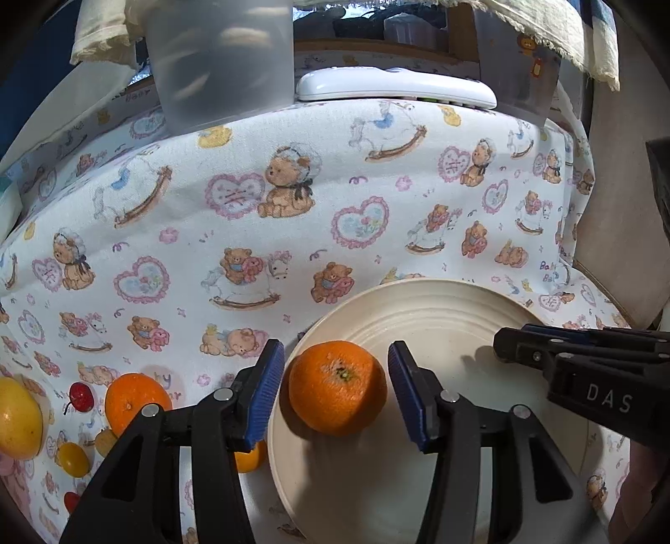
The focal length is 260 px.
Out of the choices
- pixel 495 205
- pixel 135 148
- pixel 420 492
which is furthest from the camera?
pixel 495 205

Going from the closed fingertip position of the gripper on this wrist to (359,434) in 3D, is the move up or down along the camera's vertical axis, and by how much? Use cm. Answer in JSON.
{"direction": "down", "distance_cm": 5.1}

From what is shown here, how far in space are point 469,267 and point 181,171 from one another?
0.737 ft

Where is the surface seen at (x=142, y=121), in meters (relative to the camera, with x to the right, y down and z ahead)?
(-0.154, -0.126, 0.133)

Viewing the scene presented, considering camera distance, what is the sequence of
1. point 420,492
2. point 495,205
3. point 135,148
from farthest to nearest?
point 495,205, point 135,148, point 420,492

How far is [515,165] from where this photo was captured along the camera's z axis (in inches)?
6.36

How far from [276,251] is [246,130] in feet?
0.218

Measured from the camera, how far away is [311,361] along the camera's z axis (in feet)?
0.390

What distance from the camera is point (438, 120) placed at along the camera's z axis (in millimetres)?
120

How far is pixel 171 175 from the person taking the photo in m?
0.092

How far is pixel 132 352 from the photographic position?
13.8 cm

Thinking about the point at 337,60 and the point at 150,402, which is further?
the point at 337,60

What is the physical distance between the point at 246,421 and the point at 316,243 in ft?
0.333

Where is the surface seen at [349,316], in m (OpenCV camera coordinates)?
(0.010, 0.024, 0.166)

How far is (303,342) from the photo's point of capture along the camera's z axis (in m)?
0.146

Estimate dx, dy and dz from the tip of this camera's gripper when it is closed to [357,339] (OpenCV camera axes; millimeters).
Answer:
(15, 4, 31)

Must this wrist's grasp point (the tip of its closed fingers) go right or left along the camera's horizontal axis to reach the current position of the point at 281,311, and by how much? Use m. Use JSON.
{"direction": "left", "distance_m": 0.034}

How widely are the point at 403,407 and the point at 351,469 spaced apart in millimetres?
60

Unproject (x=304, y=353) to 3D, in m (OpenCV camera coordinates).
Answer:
(-0.015, 0.038, 0.127)

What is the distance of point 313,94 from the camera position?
0.113 meters

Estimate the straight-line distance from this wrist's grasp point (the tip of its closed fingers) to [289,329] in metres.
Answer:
0.052

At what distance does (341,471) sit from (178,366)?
0.431 feet

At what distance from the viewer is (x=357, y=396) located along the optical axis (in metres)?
0.108

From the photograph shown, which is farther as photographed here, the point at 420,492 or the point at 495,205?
the point at 495,205

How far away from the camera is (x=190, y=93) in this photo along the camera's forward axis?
8.3 centimetres

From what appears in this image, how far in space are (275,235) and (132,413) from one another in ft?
0.449

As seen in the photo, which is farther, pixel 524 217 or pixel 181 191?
pixel 524 217
